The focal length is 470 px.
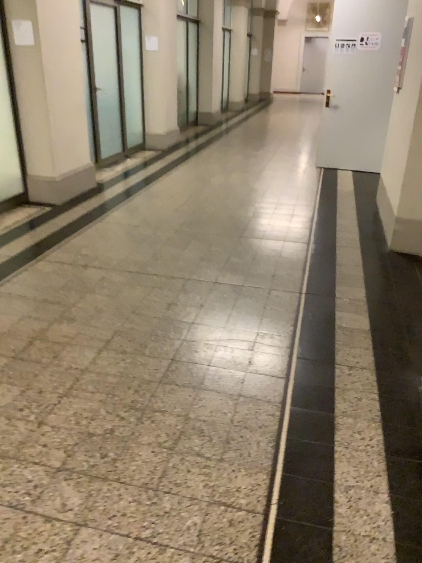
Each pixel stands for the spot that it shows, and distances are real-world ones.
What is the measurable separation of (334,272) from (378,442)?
69.5 inches

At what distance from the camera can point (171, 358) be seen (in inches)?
99.6

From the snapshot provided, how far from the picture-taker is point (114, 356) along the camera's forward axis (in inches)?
99.7

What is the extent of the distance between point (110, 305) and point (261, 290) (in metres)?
1.03

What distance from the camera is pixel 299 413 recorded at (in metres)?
2.15

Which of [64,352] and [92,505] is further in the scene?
[64,352]

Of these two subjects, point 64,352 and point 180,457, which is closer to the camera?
point 180,457

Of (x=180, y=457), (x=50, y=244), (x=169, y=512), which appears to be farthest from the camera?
(x=50, y=244)

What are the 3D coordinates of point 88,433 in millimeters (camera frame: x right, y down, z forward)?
(-521, 673, 2004)

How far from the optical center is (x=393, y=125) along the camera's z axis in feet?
15.4

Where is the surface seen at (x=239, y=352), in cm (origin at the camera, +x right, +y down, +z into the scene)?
(16, 42, 259)

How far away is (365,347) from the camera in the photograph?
2660 mm

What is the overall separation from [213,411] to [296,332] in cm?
86

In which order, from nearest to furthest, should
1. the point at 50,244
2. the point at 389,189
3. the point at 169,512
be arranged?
the point at 169,512 < the point at 50,244 < the point at 389,189

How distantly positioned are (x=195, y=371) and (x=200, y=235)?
6.71 ft

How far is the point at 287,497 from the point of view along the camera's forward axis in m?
1.74

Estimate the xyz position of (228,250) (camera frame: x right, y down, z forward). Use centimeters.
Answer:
(15, -21, 393)

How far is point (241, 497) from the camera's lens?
173 centimetres

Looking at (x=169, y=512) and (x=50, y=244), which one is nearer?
(x=169, y=512)

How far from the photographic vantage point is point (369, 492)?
1.76 metres

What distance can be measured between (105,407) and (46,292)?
1308 millimetres

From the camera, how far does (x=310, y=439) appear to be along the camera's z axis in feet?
6.56

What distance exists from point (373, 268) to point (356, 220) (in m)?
1.19
